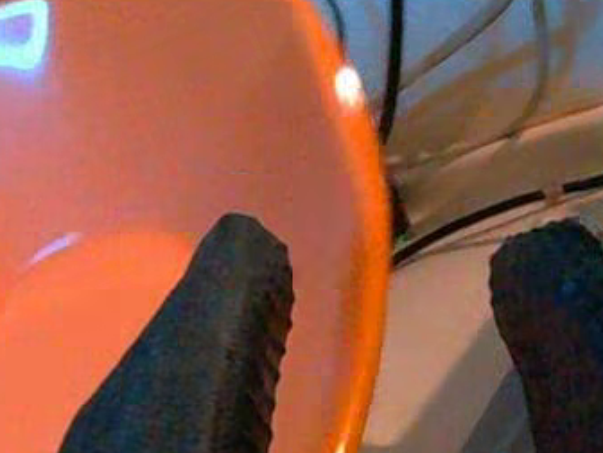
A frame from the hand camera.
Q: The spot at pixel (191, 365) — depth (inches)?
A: 2.7 inches
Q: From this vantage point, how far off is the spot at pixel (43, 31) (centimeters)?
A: 22.1 centimeters
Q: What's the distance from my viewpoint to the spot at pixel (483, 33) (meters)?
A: 0.371 meters
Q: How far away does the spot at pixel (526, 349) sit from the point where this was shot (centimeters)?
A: 8.9 centimeters
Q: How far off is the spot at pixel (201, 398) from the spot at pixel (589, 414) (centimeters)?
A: 3.9 centimeters
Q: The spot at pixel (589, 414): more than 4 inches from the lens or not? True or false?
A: false
